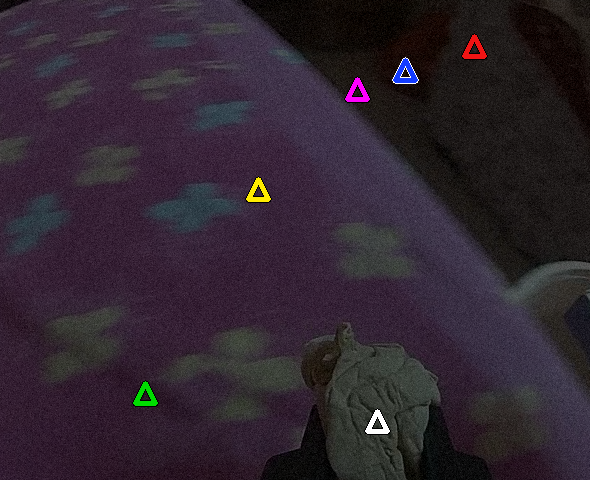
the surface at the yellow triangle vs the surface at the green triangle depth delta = 82 millimeters
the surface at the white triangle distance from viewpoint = 91 millimeters
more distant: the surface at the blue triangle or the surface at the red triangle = The surface at the blue triangle
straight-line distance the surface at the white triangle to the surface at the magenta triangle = 1217 millimeters
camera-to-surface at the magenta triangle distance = 1203 millimeters
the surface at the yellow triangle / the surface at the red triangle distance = 764 millimeters
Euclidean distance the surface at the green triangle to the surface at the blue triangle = 1208 millimeters
